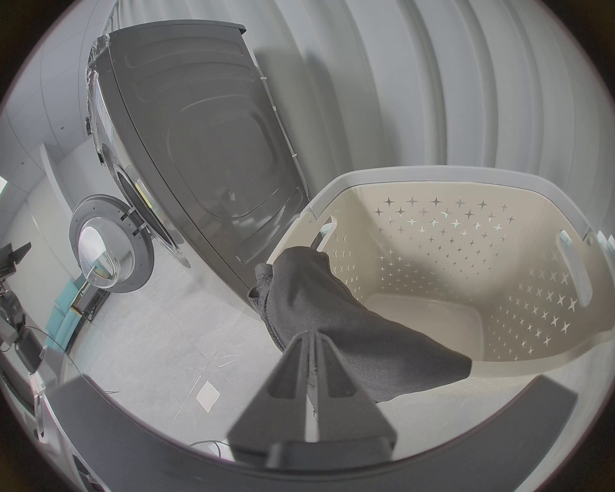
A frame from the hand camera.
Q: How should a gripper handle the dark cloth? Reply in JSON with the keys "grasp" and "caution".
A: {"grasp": "pinch a bunched fold of the fabric firmly between the fingers", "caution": "lift it slowly so it doesn't snag on the rim or handle opening"}
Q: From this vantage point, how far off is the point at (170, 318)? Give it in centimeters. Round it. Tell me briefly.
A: 69 cm or so.
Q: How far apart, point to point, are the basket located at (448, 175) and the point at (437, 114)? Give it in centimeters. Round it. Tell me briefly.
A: Close to 35 cm.
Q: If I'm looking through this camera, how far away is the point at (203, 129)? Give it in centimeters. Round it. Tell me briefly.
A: 25 cm, roughly.
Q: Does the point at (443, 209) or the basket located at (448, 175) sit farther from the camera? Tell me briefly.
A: The point at (443, 209), by depth.
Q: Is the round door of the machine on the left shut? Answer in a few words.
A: No, it's open.
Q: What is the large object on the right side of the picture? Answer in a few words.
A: A plastic laundry basket
